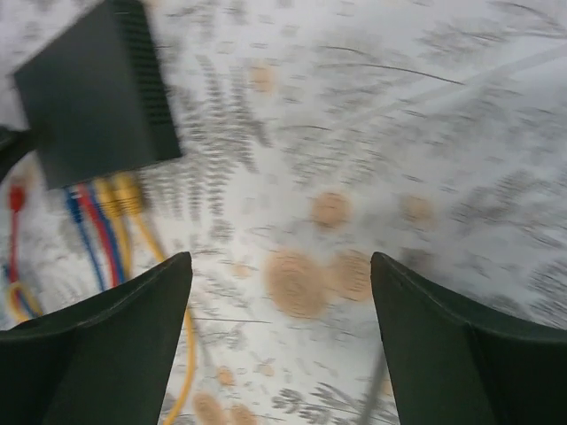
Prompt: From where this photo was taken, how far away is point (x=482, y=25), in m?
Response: Around 0.132 m.

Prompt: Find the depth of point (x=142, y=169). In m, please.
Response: I'd estimate 0.264 m.

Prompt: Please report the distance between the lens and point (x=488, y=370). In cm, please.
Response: Somewhere near 6.3 cm.

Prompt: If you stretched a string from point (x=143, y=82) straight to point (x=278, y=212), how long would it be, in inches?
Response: Roughly 4.5 in in a straight line.

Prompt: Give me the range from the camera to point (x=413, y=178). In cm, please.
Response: I'd say 16.0 cm.

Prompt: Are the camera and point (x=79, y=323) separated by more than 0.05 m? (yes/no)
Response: Yes

